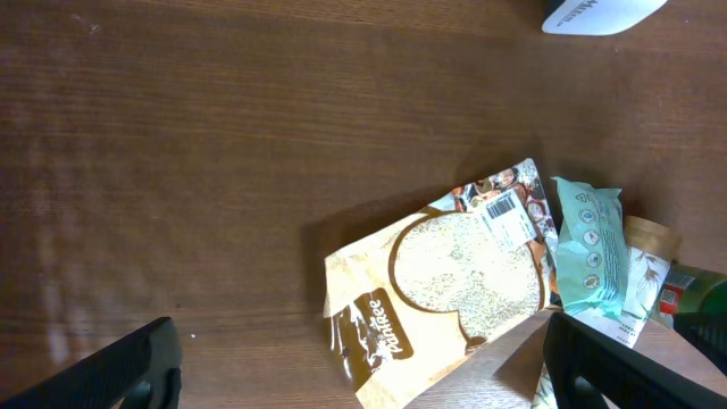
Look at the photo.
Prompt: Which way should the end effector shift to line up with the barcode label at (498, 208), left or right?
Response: right

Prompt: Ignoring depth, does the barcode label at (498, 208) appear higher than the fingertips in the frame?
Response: yes

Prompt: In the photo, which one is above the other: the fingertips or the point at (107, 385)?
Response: the fingertips

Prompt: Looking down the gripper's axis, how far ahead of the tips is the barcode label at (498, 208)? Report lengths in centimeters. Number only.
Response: 22.7

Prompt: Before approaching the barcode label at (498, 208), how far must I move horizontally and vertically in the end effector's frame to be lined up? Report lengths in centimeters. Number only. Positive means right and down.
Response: (12.0, 7.7)

